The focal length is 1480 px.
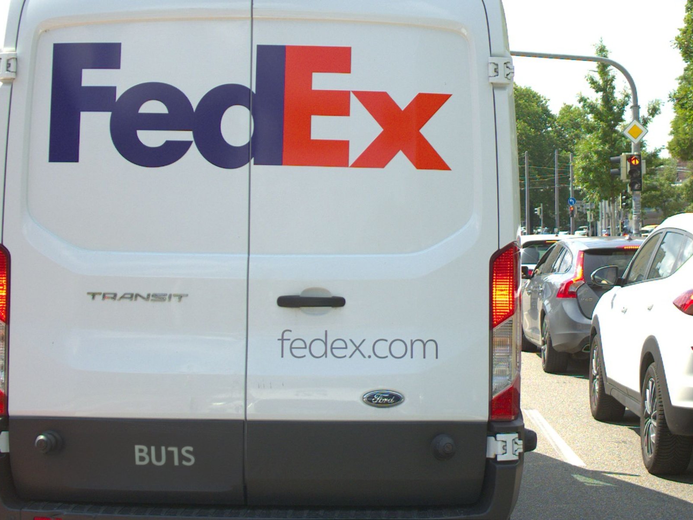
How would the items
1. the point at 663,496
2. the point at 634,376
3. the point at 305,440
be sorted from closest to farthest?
1. the point at 305,440
2. the point at 663,496
3. the point at 634,376

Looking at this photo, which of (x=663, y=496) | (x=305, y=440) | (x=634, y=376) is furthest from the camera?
(x=634, y=376)

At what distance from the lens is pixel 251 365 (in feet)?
16.9

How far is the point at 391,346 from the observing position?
5.17 metres

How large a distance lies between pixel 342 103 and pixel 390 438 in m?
1.17

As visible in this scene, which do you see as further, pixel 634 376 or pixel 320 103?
pixel 634 376

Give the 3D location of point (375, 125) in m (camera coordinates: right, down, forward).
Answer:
(0.10, -0.47, 5.18)

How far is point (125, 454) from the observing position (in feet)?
16.9

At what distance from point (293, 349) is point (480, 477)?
784 mm

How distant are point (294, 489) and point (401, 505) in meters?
0.37

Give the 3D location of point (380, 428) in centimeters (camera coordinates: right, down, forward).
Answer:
(12, 58, 515)

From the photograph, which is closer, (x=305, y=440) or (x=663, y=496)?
(x=305, y=440)

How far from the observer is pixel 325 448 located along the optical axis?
5.10 m

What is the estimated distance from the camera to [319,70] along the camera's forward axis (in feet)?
17.1

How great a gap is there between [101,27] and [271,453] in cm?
161

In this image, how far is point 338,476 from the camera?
5.10 metres

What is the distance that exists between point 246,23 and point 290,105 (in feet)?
1.09

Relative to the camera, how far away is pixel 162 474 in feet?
16.8

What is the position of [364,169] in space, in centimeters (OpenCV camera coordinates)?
(6, -31, 518)

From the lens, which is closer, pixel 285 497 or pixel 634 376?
pixel 285 497

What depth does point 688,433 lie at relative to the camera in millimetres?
8820

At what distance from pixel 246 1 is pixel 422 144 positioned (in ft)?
2.62

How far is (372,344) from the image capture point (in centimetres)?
513
